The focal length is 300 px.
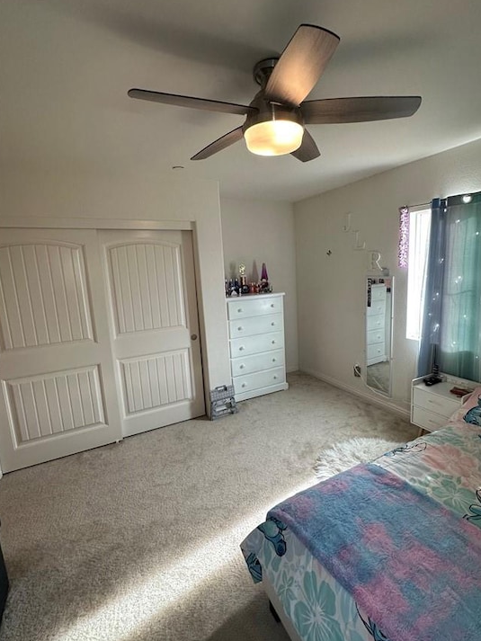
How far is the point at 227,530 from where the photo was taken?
184cm

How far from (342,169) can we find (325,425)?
2411mm

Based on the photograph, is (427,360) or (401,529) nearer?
(401,529)

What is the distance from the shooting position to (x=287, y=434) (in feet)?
9.16

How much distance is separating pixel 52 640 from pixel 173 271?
245 cm

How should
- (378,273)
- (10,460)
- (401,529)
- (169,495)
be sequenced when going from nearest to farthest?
(401,529)
(169,495)
(10,460)
(378,273)

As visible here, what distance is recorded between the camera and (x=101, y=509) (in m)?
2.08

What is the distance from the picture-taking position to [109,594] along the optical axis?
1.54 metres

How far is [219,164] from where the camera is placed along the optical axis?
8.14ft

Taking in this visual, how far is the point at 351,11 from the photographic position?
1016mm

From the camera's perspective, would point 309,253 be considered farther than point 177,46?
Yes

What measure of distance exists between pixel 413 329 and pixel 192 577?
258cm

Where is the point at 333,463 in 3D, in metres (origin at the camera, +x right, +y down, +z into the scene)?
(0.72, 1.10, 2.33)

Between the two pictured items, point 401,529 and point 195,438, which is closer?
point 401,529

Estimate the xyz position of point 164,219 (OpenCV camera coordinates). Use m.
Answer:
(-0.69, -0.93, 2.79)

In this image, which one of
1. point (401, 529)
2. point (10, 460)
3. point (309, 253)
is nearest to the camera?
point (401, 529)

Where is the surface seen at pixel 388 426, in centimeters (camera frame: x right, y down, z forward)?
(140, 99, 279)

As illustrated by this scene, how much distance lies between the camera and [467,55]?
48.5 inches

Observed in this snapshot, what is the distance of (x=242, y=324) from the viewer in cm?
340

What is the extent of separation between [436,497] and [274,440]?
1601 mm

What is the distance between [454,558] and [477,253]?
6.70 ft

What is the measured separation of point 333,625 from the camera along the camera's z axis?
3.11 feet

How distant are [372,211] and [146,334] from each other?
8.45ft
